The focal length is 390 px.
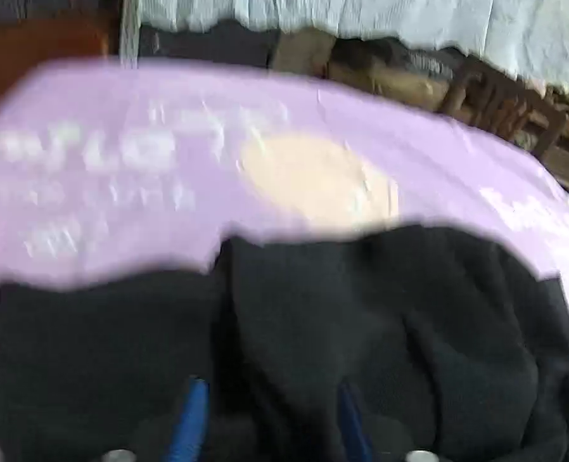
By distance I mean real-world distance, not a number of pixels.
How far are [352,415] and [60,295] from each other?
15.0 centimetres

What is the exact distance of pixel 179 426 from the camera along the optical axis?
0.085m

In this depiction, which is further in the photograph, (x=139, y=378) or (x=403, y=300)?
(x=403, y=300)

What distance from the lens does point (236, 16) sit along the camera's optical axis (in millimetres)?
883

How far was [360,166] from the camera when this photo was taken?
406mm

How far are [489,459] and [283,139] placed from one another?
347mm

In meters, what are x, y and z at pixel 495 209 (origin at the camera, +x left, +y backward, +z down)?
(-0.264, -0.437, -0.034)

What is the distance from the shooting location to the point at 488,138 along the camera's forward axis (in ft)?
2.049

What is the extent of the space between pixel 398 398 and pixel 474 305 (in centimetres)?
7.6

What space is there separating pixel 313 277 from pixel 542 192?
53.8 cm

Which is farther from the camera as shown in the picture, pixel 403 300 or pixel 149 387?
pixel 403 300

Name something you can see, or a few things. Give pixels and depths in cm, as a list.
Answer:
- black garment (398, 313): 20.3 cm

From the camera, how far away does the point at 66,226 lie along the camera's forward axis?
0.809ft

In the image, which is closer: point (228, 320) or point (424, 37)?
point (228, 320)

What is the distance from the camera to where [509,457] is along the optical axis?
151 mm

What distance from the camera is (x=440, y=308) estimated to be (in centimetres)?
20.4

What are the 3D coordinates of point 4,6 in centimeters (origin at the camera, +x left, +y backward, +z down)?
(84.2, -81.6, -74.2)

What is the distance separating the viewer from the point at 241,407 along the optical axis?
0.160 meters
